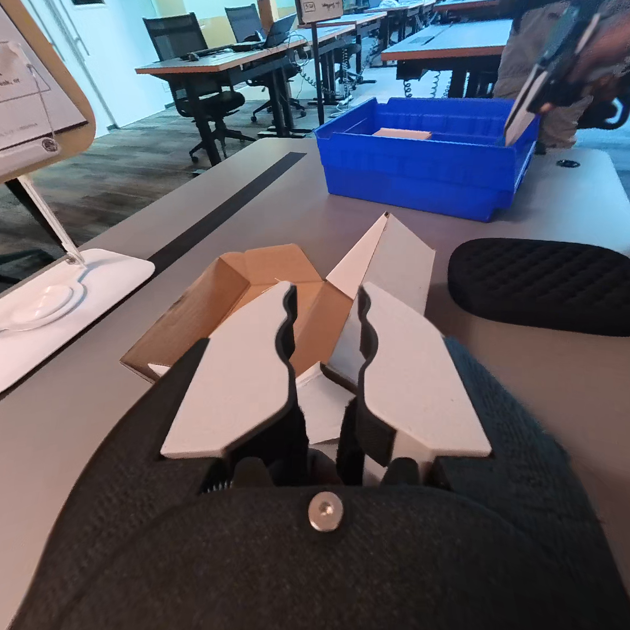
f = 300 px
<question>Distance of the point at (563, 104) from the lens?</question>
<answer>35.0 centimetres.</answer>
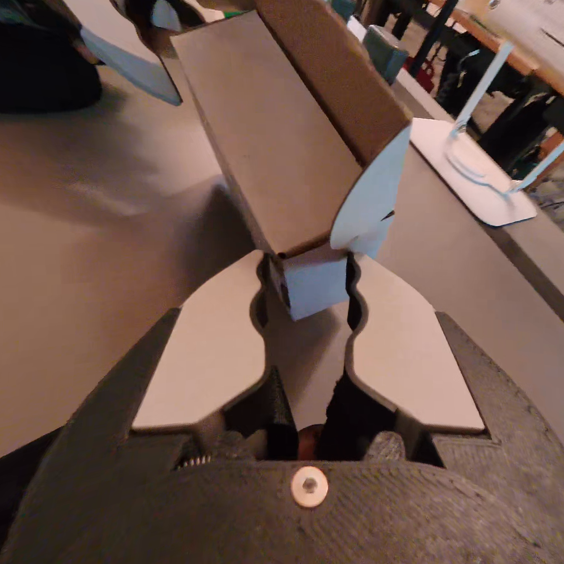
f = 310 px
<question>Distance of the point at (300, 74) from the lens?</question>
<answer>14.7 centimetres.</answer>
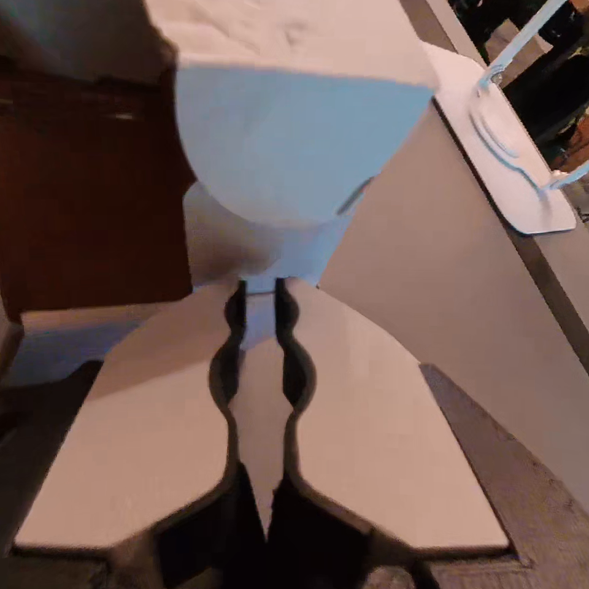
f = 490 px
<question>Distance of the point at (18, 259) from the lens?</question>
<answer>17.4 centimetres.</answer>
